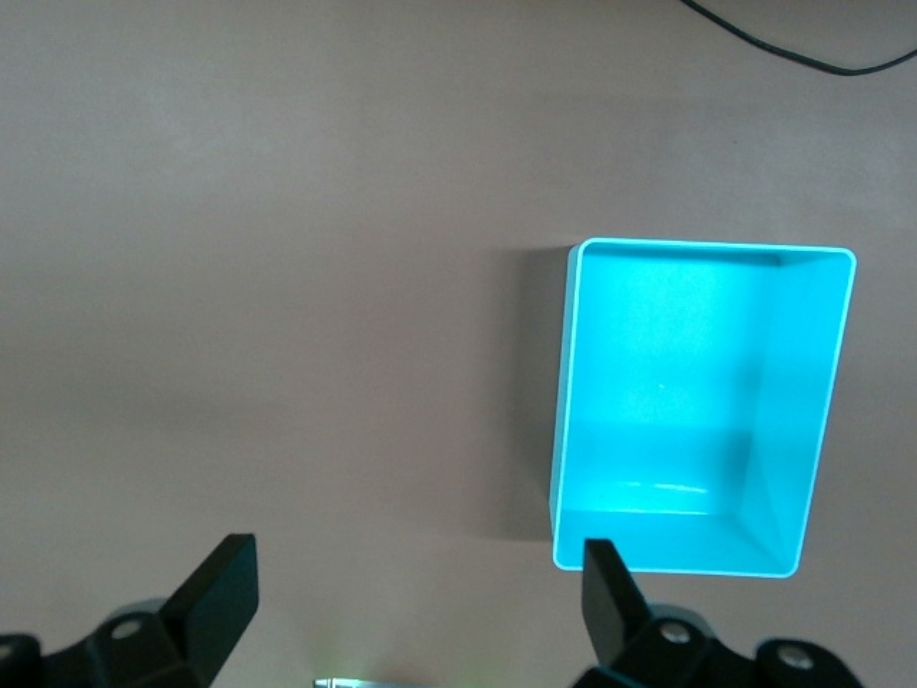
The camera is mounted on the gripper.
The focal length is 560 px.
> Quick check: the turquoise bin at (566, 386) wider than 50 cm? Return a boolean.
false
